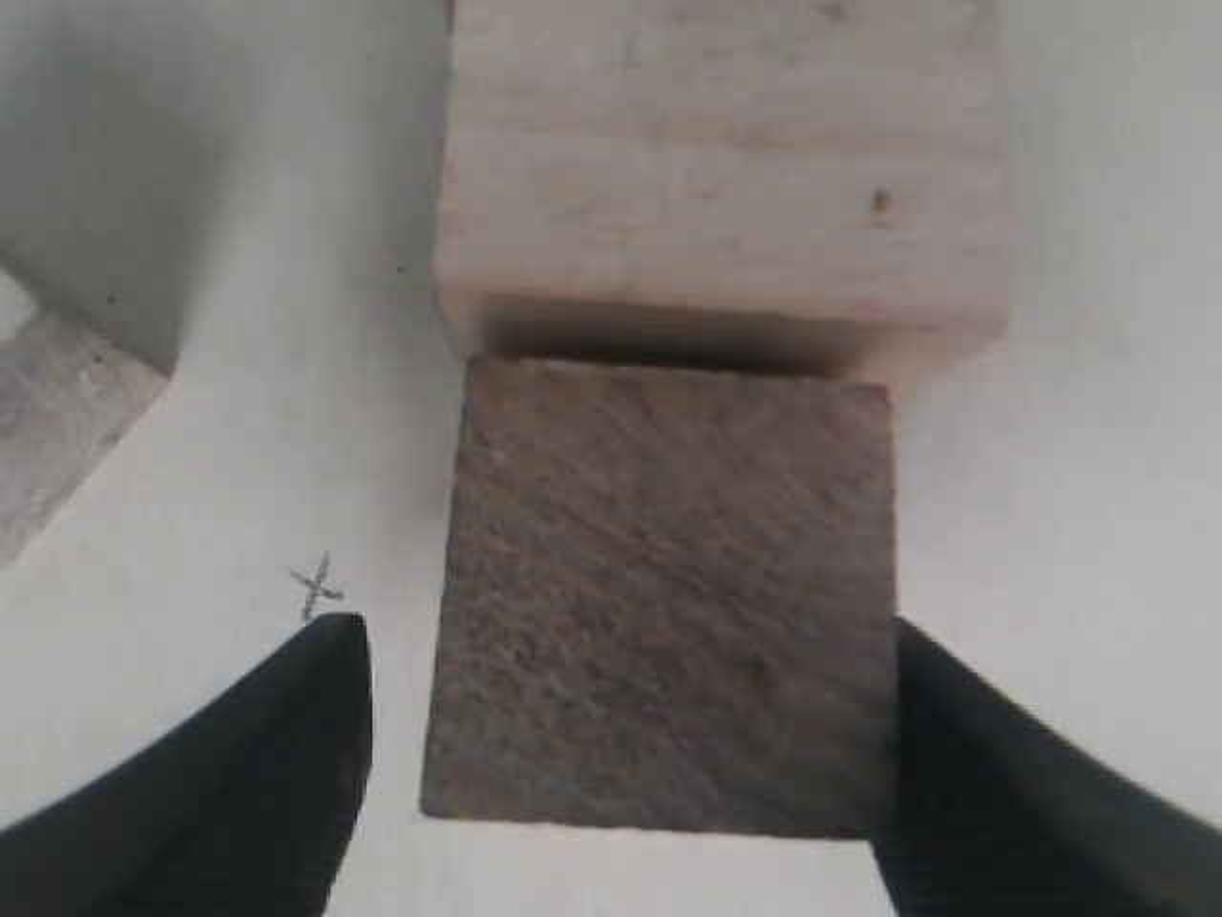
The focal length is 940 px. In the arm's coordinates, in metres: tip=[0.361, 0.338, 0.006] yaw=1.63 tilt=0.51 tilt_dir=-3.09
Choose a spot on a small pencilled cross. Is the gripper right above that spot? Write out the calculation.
Small pencilled cross: at (319, 587)
Where the gripper would land: (604, 673)
Offset right in the picture: about -0.044 m
Offset up in the picture: about 0.010 m
Picture right, in the arm's axes = (cos(yaw), sin(yaw)) = (cos(1.63), sin(1.63)) = (-0.059, 0.998)
Picture up, in the arm's axes = (-sin(yaw), cos(yaw)) = (-0.998, -0.059)
Move = offset right * picture right + offset up * picture up = -0.044 * (-0.059, 0.998) + 0.010 * (-0.998, -0.059) = (-0.007, -0.045) m
Goal = tip + move = (0.361, 0.338) + (-0.007, -0.045) = (0.354, 0.293) m
Distance to move = sqrt((-0.007)^2 + (-0.045)^2) = 0.046 m
Lined up (within 0.02 m)? 0.046 >= 0.02, so no
